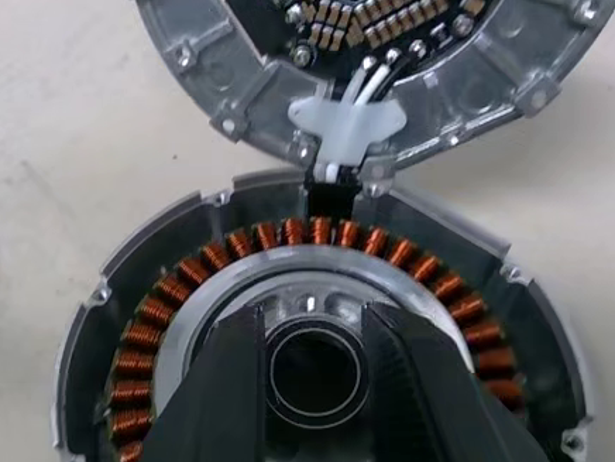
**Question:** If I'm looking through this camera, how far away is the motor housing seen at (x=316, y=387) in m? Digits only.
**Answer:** 0.101

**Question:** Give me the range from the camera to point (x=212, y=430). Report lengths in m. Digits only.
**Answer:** 0.065

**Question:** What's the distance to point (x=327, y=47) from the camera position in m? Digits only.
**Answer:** 0.120

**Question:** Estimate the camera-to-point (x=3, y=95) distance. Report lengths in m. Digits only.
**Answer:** 0.185

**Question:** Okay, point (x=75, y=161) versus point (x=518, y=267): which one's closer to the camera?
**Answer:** point (x=518, y=267)

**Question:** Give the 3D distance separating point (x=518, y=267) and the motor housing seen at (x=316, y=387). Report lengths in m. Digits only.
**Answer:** 0.047

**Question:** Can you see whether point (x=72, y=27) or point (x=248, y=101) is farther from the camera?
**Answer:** point (x=72, y=27)

